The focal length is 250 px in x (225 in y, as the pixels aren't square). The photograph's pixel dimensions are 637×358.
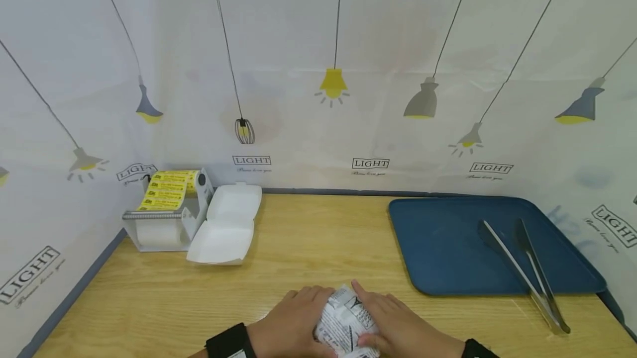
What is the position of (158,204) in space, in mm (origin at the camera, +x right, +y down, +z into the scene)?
(-343, 61, 537)

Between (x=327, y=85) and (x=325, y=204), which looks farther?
(x=325, y=204)

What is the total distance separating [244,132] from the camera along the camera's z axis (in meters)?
0.56

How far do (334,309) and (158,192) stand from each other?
1.490 feet

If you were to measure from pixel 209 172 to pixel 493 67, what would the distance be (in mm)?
649

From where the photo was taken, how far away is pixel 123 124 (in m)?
0.50

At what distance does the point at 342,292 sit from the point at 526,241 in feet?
1.35

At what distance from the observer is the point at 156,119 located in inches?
20.15

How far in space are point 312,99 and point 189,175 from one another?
33.6cm

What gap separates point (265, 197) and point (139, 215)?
28.2 cm

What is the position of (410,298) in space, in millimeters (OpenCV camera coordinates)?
(177, 251, 473)

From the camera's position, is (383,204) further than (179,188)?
Yes

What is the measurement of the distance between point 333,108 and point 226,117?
0.23 metres

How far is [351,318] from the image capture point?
40.1 centimetres

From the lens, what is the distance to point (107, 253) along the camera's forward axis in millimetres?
543

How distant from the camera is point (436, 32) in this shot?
0.42m

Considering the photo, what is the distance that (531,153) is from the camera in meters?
0.56

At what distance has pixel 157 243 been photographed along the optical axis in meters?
0.54

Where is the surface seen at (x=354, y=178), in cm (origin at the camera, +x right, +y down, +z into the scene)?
(9.5, -0.2, 65.2)

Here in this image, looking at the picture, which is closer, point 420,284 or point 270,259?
point 420,284

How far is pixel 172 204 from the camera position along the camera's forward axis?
1.768 ft

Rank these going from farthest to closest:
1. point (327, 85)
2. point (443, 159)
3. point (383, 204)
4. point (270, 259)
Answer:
point (383, 204) > point (443, 159) > point (270, 259) > point (327, 85)

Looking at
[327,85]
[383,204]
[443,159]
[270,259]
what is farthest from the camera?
[383,204]
